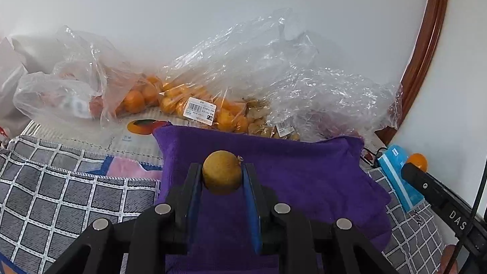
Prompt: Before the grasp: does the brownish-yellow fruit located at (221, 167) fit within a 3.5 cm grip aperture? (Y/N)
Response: Y

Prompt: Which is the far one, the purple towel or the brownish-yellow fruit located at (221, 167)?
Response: The purple towel is further away.

